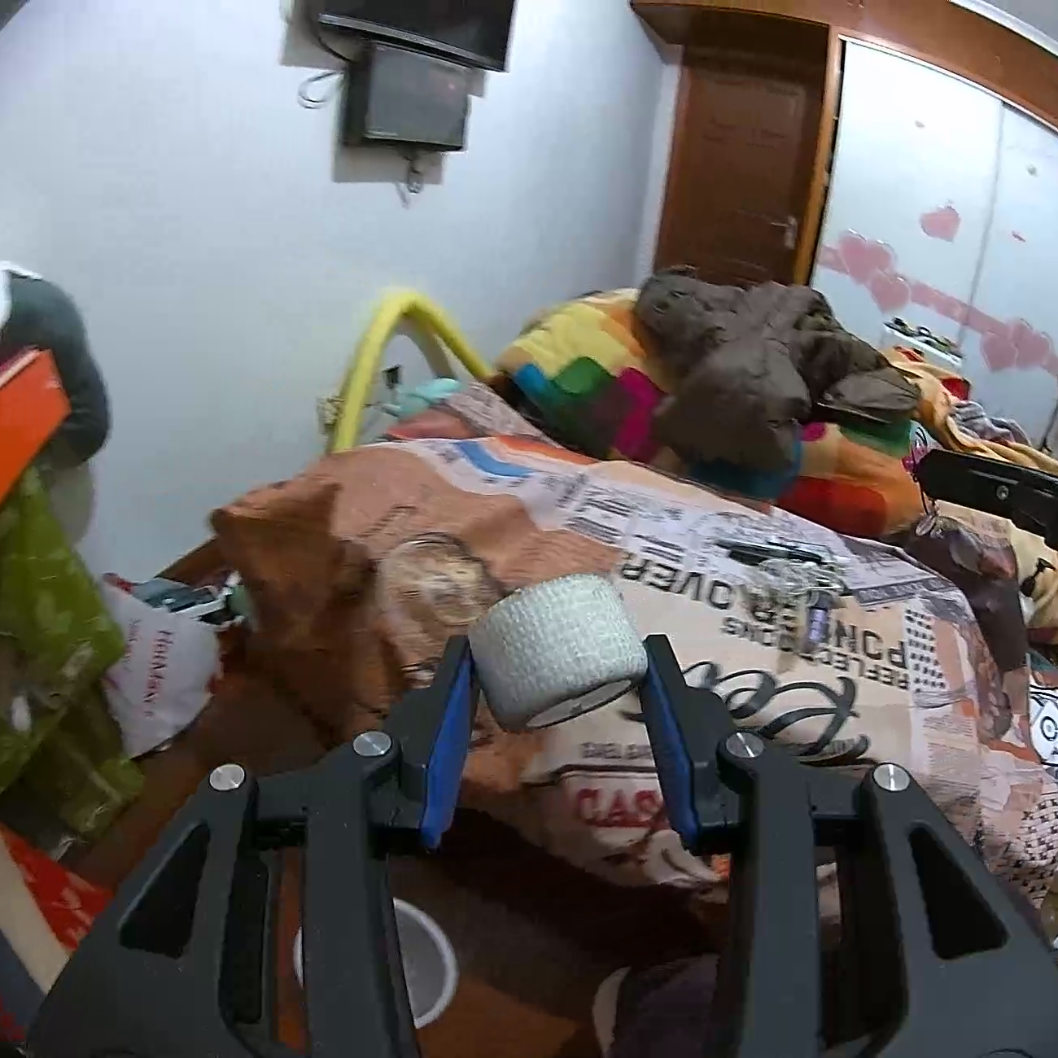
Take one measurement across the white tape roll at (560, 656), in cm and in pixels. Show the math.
Physical size ≈ 3.6 cm
Opposite edges: (478, 680), (632, 620)
Size in the image = √((632 − 478)² + (680 − 620)²) = 165 px
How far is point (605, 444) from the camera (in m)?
0.838
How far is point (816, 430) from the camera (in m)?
0.677
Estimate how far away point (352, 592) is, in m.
0.423
